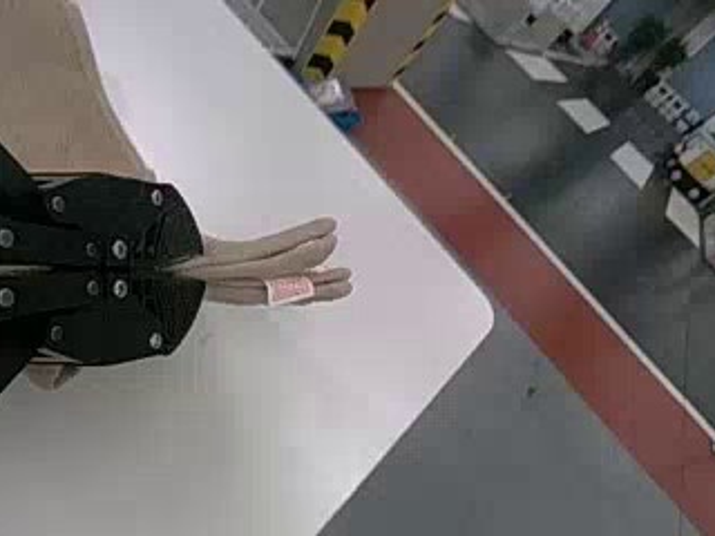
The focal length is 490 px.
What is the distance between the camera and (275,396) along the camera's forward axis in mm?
345

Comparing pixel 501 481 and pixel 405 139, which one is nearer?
pixel 501 481

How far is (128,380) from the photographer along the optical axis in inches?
11.52

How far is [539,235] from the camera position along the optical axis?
126.57 inches

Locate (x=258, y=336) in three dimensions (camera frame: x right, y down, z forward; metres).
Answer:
(-0.075, 0.052, 0.370)

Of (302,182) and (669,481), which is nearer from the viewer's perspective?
(302,182)

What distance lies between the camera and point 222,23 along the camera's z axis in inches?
27.41

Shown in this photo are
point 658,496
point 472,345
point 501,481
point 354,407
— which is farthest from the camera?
point 658,496

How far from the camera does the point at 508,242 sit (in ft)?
9.369

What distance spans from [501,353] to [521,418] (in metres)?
0.313

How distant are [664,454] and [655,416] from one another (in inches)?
9.18

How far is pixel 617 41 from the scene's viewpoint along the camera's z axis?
6.822 meters

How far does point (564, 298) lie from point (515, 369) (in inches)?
35.44

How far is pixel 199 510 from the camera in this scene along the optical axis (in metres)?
0.269

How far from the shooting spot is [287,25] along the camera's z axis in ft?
7.759

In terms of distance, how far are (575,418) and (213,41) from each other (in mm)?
2109

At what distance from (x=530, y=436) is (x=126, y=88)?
185.9 centimetres

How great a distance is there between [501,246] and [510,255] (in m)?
0.073

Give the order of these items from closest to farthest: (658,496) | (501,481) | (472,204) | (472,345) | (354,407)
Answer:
(354,407) → (472,345) → (501,481) → (658,496) → (472,204)

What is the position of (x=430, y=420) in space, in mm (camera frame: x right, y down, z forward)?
(245, 517, 1634)

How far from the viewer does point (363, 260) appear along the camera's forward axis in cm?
51.6

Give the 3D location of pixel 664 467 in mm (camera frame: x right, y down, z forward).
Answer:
(1421, 926, 2201)
